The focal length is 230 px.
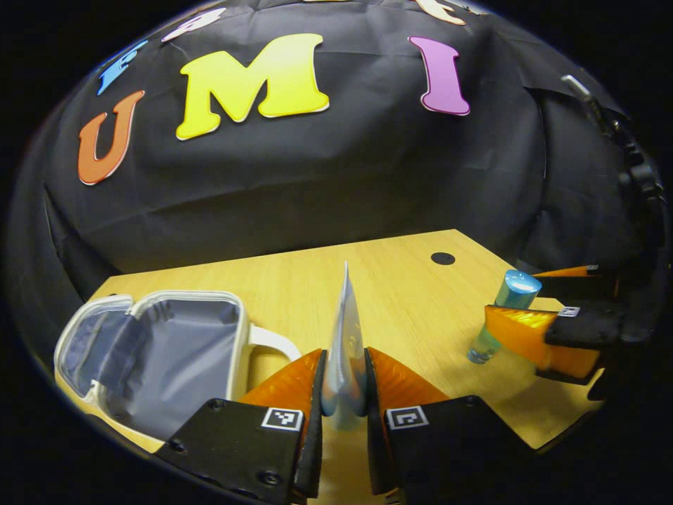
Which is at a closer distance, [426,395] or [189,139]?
[426,395]

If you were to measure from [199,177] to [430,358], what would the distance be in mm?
547

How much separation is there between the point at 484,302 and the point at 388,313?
16.8 centimetres

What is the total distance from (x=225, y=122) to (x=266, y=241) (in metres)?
0.321

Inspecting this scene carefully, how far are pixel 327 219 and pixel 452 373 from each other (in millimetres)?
406

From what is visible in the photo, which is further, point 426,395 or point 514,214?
point 514,214

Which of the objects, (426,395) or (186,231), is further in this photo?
(186,231)

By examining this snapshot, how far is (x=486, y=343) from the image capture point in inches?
7.50

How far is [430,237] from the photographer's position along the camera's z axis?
52.2cm

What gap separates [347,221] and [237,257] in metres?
0.277

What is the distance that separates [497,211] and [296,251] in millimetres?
576

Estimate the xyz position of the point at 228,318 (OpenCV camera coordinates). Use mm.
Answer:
(-157, 106, 282)

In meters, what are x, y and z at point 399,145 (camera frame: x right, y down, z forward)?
(0.132, -0.263, 0.415)

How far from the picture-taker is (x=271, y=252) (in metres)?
0.505

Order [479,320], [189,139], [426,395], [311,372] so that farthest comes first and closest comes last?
[189,139]
[479,320]
[311,372]
[426,395]

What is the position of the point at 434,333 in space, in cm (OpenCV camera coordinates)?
(13.5, 12.8, 26.7)

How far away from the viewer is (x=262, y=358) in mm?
249

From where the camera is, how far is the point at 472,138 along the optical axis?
41.4 centimetres

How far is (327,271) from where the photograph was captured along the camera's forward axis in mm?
430

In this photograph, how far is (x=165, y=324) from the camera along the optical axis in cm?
26.9

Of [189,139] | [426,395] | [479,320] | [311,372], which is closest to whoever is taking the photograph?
[426,395]

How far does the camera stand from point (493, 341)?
181 mm

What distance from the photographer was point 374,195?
0.468 m
